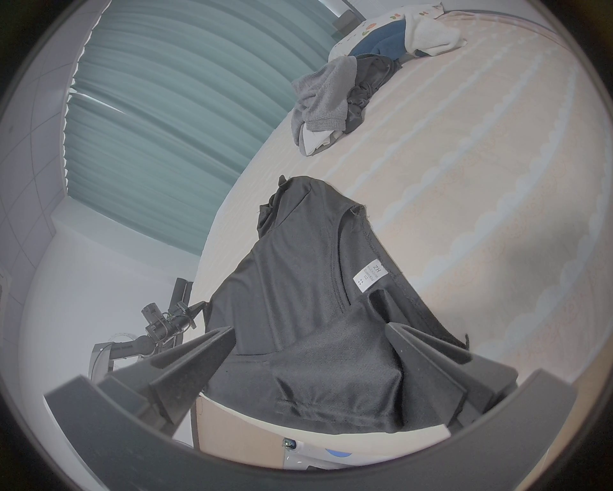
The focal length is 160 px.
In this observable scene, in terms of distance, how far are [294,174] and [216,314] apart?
1.477 ft

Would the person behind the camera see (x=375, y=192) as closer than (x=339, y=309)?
No

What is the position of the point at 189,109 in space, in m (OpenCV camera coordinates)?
(-0.950, -1.101, 0.925)

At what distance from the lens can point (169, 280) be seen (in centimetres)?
195.3

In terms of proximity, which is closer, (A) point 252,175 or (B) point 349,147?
(B) point 349,147

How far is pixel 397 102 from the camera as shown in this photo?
0.210 metres

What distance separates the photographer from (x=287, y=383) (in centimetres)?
15.7

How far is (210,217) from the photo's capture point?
186.8 centimetres

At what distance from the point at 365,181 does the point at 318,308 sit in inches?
6.92

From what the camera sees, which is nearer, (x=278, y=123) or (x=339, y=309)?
(x=339, y=309)

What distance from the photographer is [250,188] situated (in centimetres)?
71.8

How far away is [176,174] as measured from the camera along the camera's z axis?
1347mm

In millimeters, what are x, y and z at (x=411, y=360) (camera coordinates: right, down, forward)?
(51, 55, 61)

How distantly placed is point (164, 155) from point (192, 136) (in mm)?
377

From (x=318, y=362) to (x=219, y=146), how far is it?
1.687m

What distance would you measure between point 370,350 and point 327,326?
0.169 ft

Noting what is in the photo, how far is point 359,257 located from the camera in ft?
0.560

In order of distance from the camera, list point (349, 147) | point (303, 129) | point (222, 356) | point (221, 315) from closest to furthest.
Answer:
point (222, 356) < point (349, 147) < point (303, 129) < point (221, 315)

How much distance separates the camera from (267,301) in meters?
0.263

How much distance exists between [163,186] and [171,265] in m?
1.216

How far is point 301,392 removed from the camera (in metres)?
0.140

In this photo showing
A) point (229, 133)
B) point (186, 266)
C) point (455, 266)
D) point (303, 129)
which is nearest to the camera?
point (455, 266)

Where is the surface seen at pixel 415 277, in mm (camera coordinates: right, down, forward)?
(94, 27, 126)
